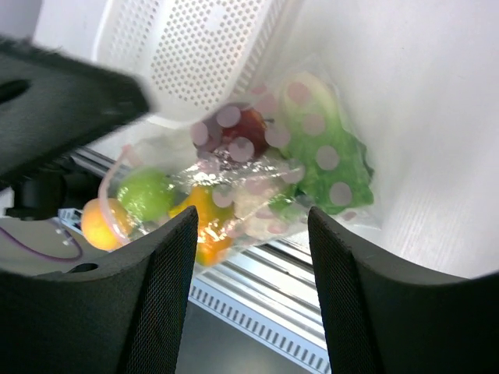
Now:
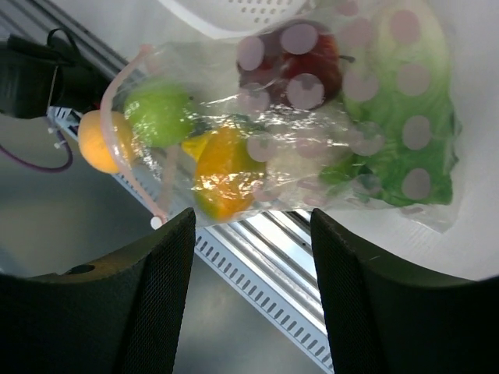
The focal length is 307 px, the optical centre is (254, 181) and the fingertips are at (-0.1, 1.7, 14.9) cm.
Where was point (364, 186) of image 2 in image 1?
[303, 205]
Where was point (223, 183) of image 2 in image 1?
[203, 232]
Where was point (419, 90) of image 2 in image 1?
[320, 130]
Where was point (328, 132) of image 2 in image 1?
[267, 172]
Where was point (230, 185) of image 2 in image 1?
[208, 232]
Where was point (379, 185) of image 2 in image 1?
[313, 201]
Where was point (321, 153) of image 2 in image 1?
[265, 189]
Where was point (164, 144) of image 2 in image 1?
[153, 216]
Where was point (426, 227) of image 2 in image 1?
[368, 227]
